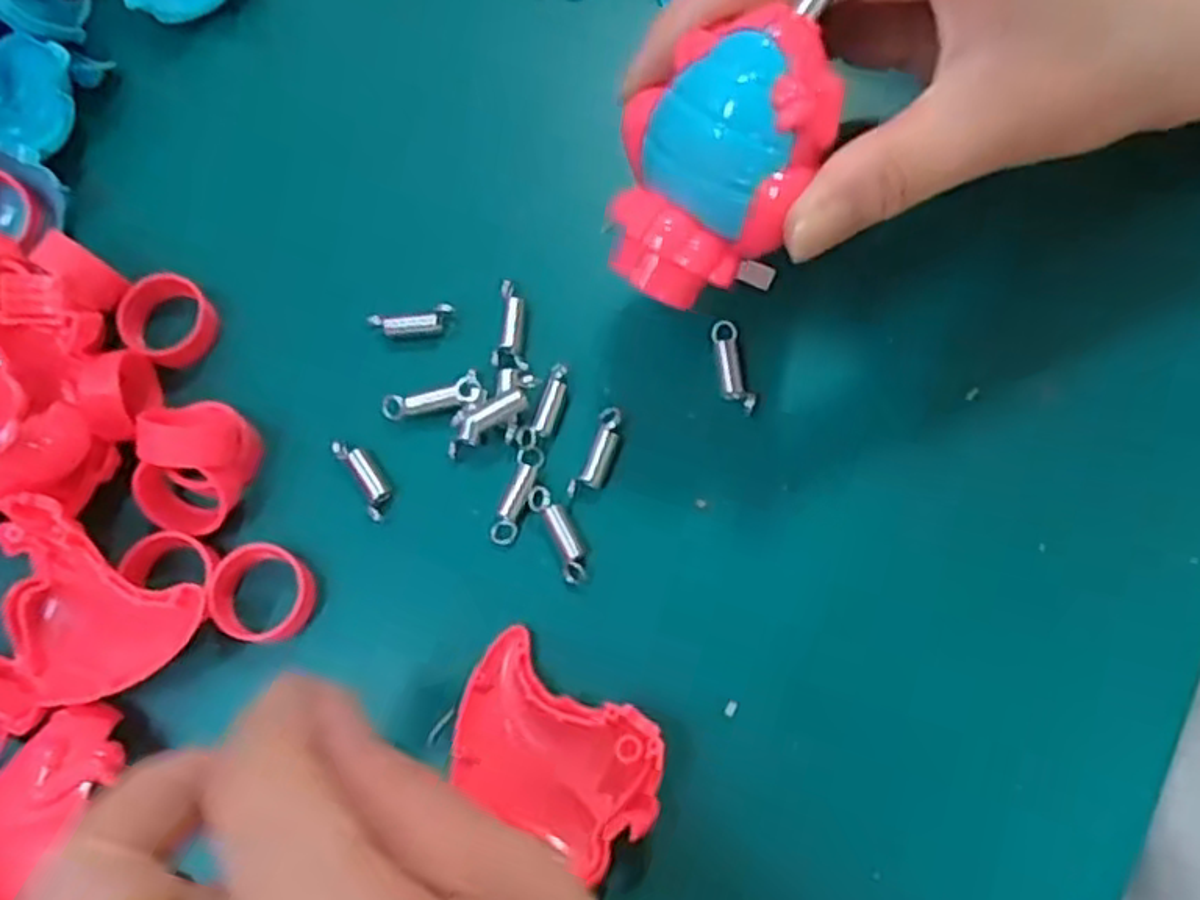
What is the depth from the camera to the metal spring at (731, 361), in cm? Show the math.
Edge pixels: (720, 320), (747, 414)
True span parallel to the image plane ~ 2.8 cm
Span in pixels = sqrt((747 - 720)**2 + (414 - 320)**2) = 98 px
Focal length ~ 950 px
Depth = focal length * true span / span in pixels = 950 * 2.8 / 98 = 27.1 cm
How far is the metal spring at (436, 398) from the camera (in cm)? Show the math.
Edge pixels: (384, 416), (482, 385)
True span parallel to the image plane ~ 2.9 cm
Span in pixels = sqrt((482 - 384)**2 + (416 - 385)**2) = 103 px
Depth = focal length * true span / span in pixels = 950 * 2.9 / 103 = 26.7 cm
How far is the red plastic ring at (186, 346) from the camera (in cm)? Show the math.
Edge pixels: (114, 321), (220, 321)
True span parallel to the image plane ~ 3.1 cm
Span in pixels = 220 - 114 = 106 px
Depth = focal length * true span / span in pixels = 950 * 3.1 / 106 = 27.8 cm
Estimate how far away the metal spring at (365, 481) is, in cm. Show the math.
Edge pixels: (335, 440), (382, 520)
True span parallel to the image plane ~ 2.6 cm
Span in pixels = sqrt((382 - 335)**2 + (520 - 440)**2) = 93 px
Depth = focal length * true span / span in pixels = 950 * 2.6 / 93 = 26.6 cm
